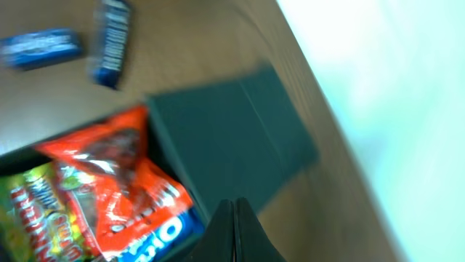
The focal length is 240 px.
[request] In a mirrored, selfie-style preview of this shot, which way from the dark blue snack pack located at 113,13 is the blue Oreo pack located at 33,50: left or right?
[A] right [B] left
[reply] [A] right
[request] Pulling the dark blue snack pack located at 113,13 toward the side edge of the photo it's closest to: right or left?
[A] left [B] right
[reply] [A] left
